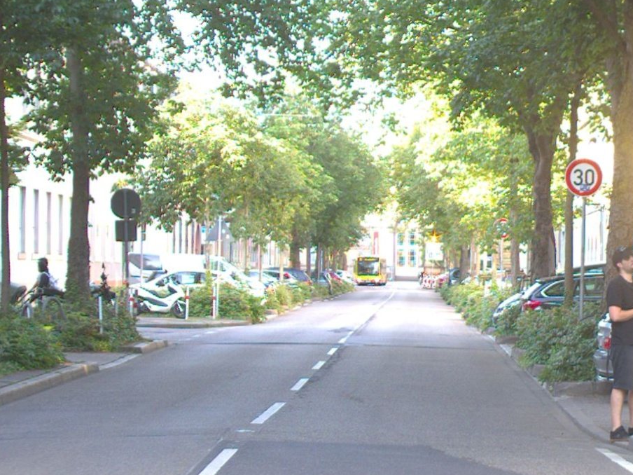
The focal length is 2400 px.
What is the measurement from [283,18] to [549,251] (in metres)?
18.0

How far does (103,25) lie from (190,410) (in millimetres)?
8987

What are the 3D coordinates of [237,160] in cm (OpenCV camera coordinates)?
(-235, -228, 7121)

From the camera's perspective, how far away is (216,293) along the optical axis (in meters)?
70.1

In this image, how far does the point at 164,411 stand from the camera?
2690 centimetres

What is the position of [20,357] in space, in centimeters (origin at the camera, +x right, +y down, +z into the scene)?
(-401, 162, 3278)

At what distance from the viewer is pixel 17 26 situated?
39.8 meters

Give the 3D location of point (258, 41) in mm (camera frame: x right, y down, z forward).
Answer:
(-1143, -3818, 47312)

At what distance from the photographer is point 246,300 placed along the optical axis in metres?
70.0

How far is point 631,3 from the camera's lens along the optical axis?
36992 millimetres

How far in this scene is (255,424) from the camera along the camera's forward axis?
23956mm

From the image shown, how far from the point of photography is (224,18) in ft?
155

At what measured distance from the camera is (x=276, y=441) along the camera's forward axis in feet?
71.6

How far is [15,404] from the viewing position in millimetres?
27479
